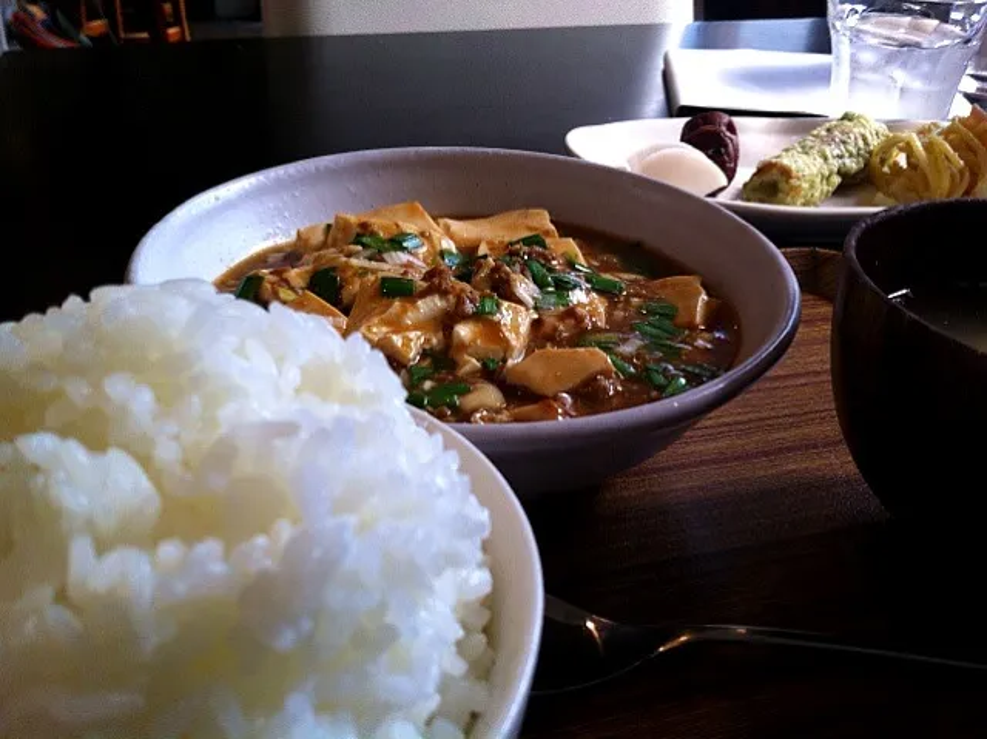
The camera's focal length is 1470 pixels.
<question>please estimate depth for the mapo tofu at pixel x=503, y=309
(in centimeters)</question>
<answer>41.0</answer>
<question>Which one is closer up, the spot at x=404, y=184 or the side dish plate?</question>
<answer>spot at x=404, y=184</answer>
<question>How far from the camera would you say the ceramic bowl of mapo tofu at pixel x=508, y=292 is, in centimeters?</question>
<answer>42.0</answer>
